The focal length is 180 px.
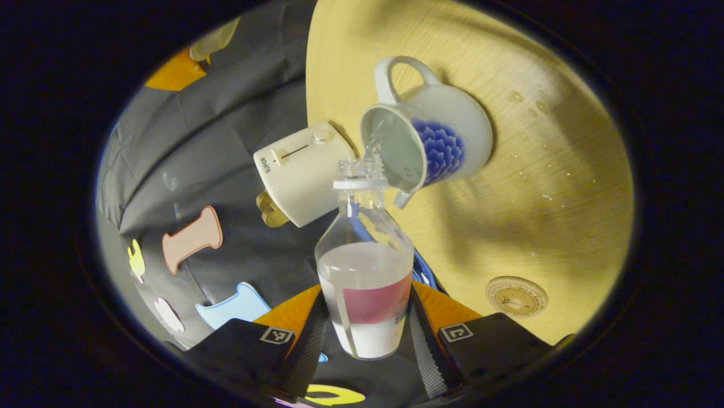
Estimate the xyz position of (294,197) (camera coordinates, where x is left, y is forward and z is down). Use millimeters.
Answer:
(109, 277, -21)

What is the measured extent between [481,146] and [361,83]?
17.3 cm

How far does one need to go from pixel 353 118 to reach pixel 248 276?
0.480 m

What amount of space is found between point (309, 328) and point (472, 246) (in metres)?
0.201

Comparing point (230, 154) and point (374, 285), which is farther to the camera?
point (230, 154)

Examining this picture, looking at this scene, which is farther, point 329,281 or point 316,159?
point 316,159

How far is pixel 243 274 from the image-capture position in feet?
1.236

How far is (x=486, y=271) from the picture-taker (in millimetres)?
179

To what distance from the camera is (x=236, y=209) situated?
0.412 metres

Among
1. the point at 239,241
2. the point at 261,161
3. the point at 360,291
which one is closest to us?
the point at 360,291

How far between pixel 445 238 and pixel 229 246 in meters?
0.506

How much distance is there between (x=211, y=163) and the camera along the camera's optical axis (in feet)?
1.331

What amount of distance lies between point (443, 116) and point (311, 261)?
17.64 inches

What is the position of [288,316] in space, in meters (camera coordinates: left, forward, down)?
(0.043, 0.082, 0.071)

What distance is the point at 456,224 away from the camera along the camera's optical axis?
0.198 meters

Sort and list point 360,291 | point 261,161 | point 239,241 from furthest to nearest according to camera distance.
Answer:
point 239,241, point 261,161, point 360,291

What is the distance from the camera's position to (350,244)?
0.092 m

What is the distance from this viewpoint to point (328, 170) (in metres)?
0.289

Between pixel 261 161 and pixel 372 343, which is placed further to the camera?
pixel 261 161

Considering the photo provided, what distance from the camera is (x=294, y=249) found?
0.433m

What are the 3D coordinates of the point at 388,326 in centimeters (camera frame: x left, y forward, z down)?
(-1.7, 9.7, 9.0)

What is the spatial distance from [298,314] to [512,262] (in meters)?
0.207

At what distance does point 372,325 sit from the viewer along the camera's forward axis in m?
0.093
